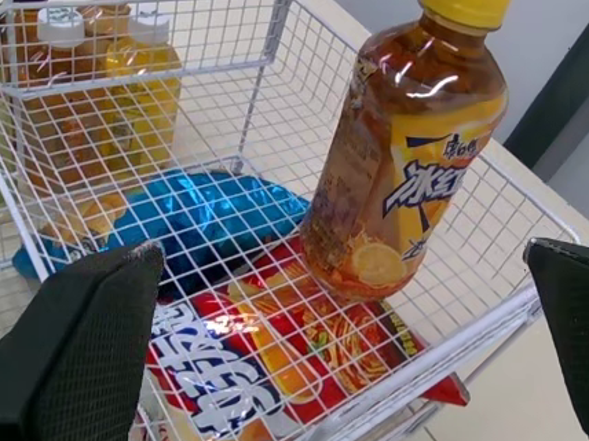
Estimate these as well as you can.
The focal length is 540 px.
Euclidean the white cap at pixel <59, 24>–the yellow-capped bottle at pixel <425, 103> = 26.2 cm
object width the white cap at pixel <59, 24> = 3.0 cm
the yellow-capped bottle at pixel <425, 103> distance from viewpoint = 19.8 cm
